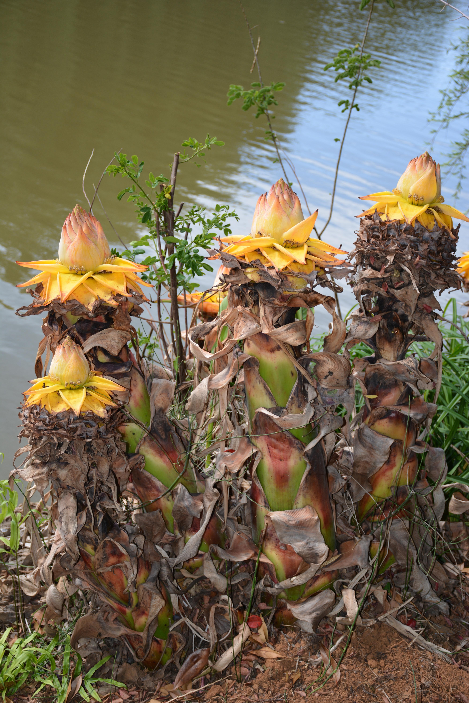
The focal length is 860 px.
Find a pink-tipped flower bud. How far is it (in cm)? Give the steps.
Location: (82, 242)
Endpoints: (79, 205), (85, 273)
Apparent size = √((85 - 79)² + (273 - 205)²) = 68 px
True size ≈ 11.1 cm
Depth = focal length · true size / apparent size = 860 · 11.1 / 68 = 140.4 cm
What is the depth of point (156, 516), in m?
1.524
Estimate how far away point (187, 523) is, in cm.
155.3
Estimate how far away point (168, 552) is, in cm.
158.9
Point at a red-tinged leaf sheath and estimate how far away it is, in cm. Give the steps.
Location: (395, 460)
Endpoints: (378, 518), (399, 412)
Apparent size = √((399 - 378)² + (518 - 412)²) = 108 px
True size ≈ 20.1 cm
Depth = focal length · true size / apparent size = 860 · 20.1 / 108 = 160.1 cm
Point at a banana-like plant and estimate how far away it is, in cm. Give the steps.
Location: (94, 438)
Endpoints: (76, 206), (140, 659)
Apparent size = √((140 - 76)² + (659 - 206)²) = 457 px
True size ≈ 76.2 cm
Depth = focal length · true size / apparent size = 860 · 76.2 / 457 = 143.4 cm
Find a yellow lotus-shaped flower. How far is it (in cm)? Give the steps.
Location: (85, 267)
Endpoints: (17, 261), (150, 284)
Apparent size = √((150 - 17)² + (284 - 261)²) = 135 px
True size ≈ 21.8 cm
Depth = focal length · true size / apparent size = 860 · 21.8 / 135 = 138.9 cm
